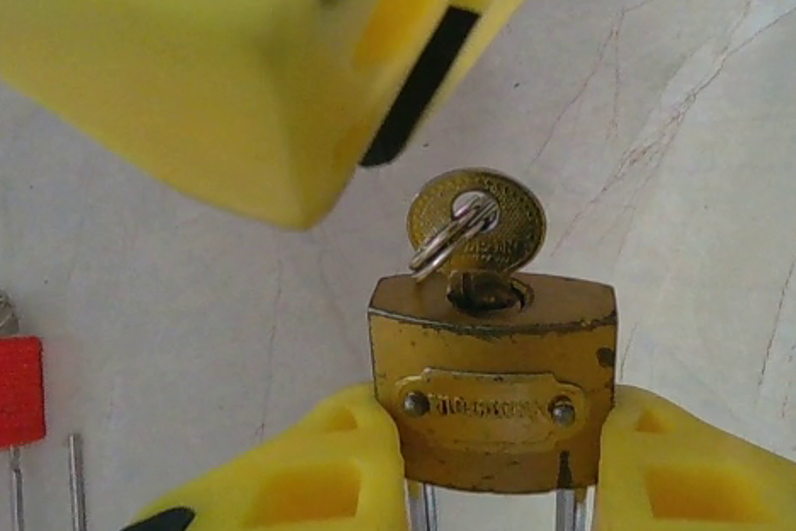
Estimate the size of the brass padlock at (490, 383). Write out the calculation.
True span: about 2.9 cm
Opposite edges: (375, 383), (613, 383)
Span in pixels = 613 - 375 = 238 px
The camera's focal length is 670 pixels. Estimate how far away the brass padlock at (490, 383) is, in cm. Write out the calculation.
Distance from the camera = focal length * true span / span in pixels = 670 * 2.9 / 238 = 8.2 cm
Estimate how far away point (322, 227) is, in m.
0.25
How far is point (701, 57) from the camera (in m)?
0.21
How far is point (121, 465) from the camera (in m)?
0.27
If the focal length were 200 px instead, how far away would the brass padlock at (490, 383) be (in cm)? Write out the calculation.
Distance from the camera = focal length * true span / span in pixels = 200 * 2.9 / 238 = 2.4 cm
